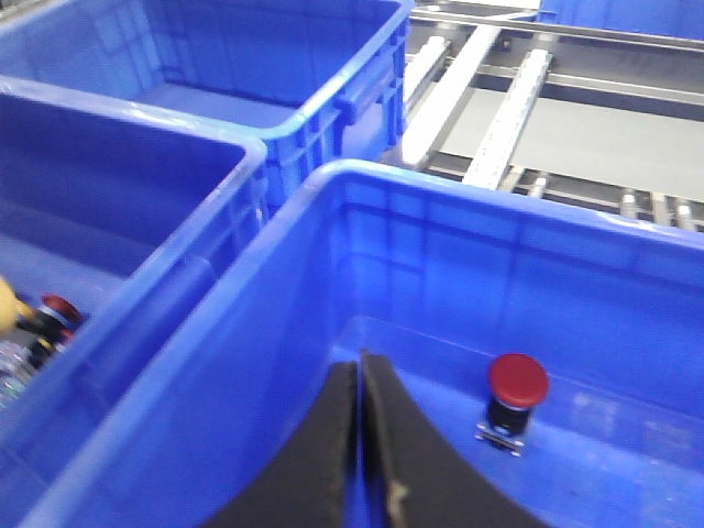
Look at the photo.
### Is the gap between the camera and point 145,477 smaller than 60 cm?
yep

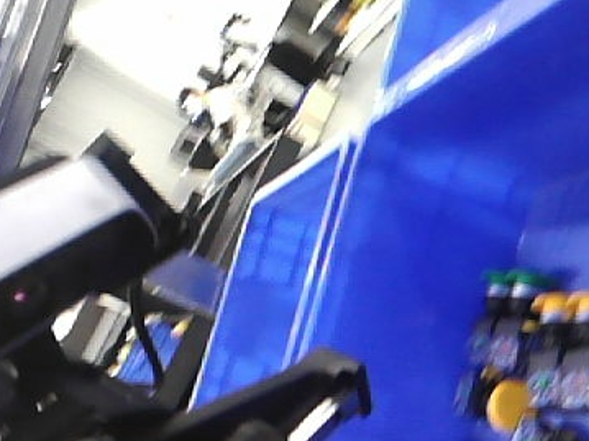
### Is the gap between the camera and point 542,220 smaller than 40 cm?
nope

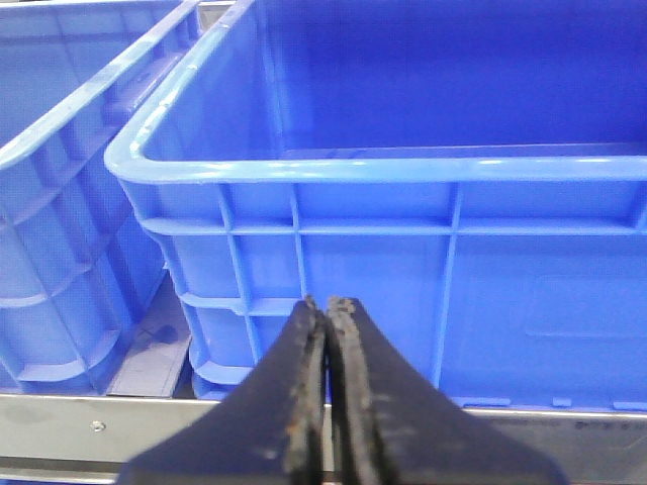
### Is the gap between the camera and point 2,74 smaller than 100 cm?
yep

